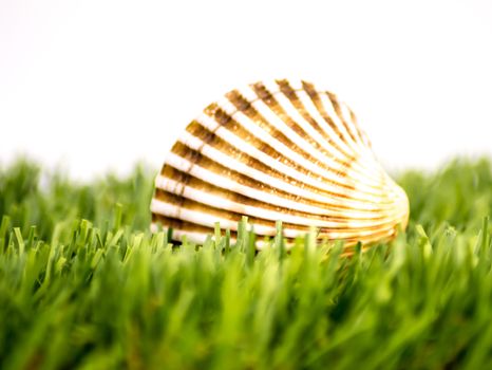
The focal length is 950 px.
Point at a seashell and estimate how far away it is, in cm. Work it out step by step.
Location: (278, 170)
Edge pixels: (164, 164), (400, 187)
Size in pixels = sqrt((400 - 164)^2 + (187 - 164)^2) = 237 px
Physical size ≈ 4.8 cm
Depth = focal length * physical size / size in pixels = 950 * 4.8 / 237 = 19.2 cm
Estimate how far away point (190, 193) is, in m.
0.19
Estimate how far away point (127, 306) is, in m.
0.14
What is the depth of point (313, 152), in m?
0.19
